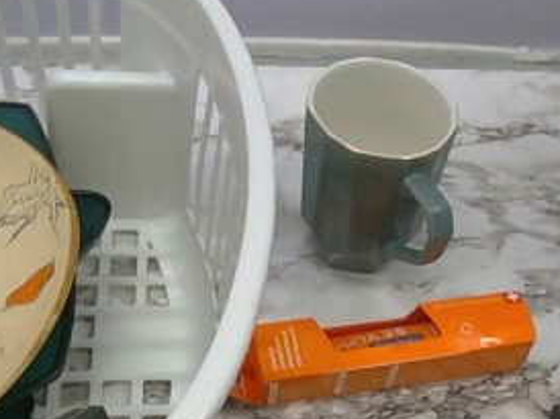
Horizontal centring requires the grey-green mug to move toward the left.
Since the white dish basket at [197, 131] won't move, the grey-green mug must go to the left in the image to meet it.
